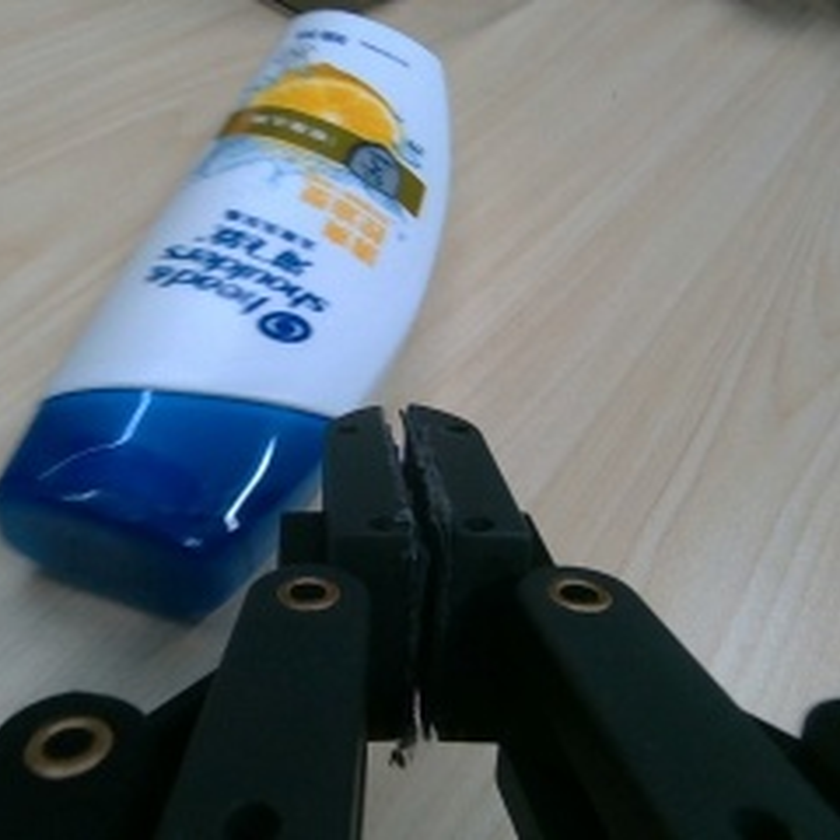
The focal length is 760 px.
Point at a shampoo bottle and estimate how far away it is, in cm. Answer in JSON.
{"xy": [264, 278], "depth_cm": 14.7}
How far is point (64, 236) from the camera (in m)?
0.20
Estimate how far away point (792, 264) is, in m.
0.23
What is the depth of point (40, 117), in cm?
22.2
